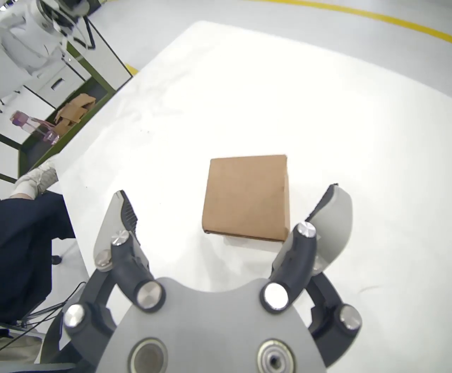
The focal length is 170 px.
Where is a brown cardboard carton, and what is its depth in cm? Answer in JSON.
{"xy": [247, 193], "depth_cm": 16.3}
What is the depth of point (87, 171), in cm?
37.1
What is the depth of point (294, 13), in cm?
130.8
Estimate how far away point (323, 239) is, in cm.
7.9
